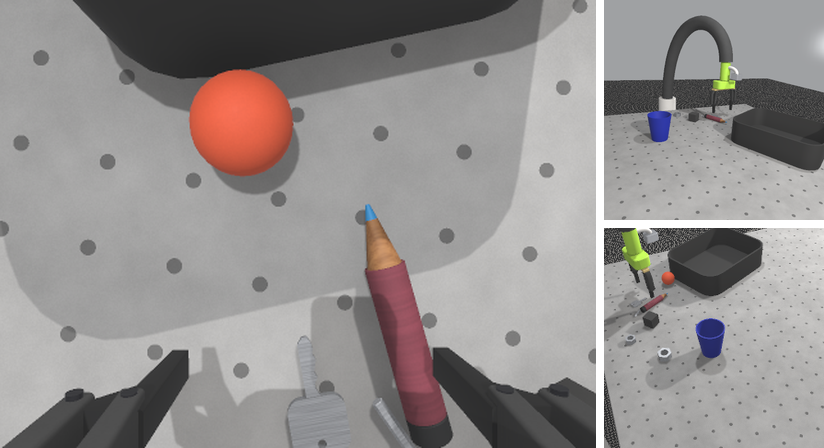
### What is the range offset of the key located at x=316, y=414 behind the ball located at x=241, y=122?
4.1 cm.

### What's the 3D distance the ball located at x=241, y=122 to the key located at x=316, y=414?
13.4 cm.

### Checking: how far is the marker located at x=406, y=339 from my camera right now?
15.9 cm.

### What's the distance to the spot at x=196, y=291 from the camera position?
17.4 cm.

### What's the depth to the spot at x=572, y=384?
17.4 cm.

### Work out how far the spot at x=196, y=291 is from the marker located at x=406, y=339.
9.7 cm.

